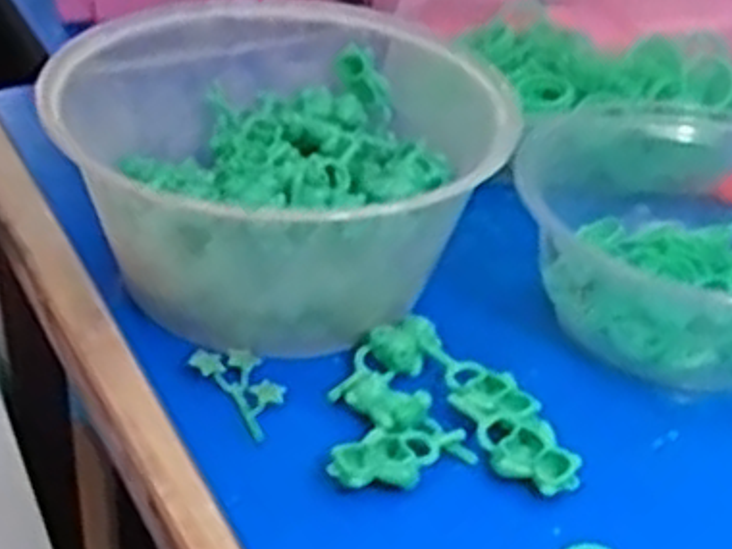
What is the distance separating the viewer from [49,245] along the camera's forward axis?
47.6 cm

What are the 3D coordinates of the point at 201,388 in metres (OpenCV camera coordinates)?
(-0.055, 0.038, 0.412)

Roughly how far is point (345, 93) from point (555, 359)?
13.4 cm

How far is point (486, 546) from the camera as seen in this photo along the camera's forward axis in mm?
370

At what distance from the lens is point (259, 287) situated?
0.419 meters

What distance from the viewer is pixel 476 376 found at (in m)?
0.416

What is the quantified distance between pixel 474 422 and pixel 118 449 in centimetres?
12.5

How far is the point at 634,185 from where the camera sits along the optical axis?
0.523 meters

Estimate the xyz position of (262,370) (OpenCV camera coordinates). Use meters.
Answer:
(-0.035, 0.033, 0.421)

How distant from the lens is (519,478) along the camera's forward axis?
0.387m

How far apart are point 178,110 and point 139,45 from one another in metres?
0.035

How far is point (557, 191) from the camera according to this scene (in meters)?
0.514

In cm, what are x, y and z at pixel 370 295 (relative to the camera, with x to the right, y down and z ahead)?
(0.2, 0.7, 42.6)

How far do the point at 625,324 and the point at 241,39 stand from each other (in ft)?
0.637

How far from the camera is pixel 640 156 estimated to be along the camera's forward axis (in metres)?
0.516

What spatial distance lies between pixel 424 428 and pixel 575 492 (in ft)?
0.169

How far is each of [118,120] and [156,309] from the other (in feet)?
0.295

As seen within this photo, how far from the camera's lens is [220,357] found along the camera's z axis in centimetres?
41.7
